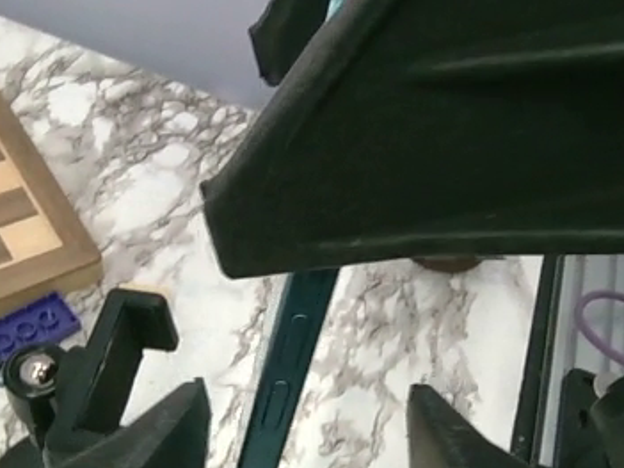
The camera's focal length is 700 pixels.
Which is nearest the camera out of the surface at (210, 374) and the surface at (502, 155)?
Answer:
The surface at (502, 155) is nearer.
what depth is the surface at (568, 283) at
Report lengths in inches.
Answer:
23.4 inches.
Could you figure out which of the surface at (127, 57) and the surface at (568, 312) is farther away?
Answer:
The more distant is the surface at (127, 57).
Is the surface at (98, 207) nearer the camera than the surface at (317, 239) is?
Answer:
No.
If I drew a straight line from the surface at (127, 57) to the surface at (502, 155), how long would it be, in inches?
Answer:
About 26.7 inches apart.
